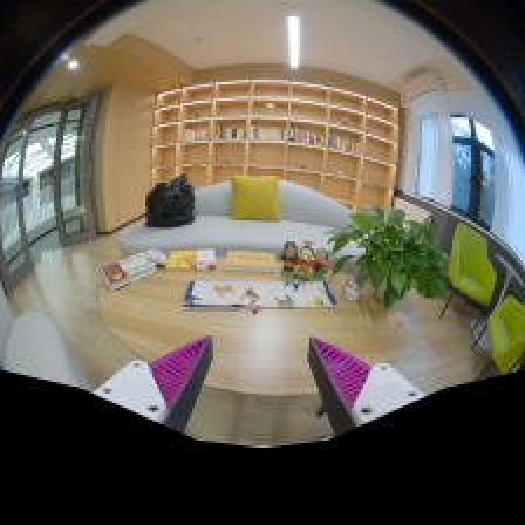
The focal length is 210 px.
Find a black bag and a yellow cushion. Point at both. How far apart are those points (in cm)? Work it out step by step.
Black bag: at (169, 205), depth ≈ 125.1 cm
Yellow cushion: at (256, 200), depth ≈ 159.0 cm
Gap across the image ≈ 58.8 cm
Depth gap = 159.0 - 125.1 = 33.9 cm
Distance = sqrt(gap across the image^2 + depth gap^2) = sqrt(58.8^2 + 33.9^2) = 67.9 cm
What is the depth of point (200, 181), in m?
3.026
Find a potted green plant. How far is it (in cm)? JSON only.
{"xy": [387, 247], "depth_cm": 51.8}
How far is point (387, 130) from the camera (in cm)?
231.0
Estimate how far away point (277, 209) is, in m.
1.636
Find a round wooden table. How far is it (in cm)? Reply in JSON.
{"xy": [247, 341], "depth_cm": 49.1}
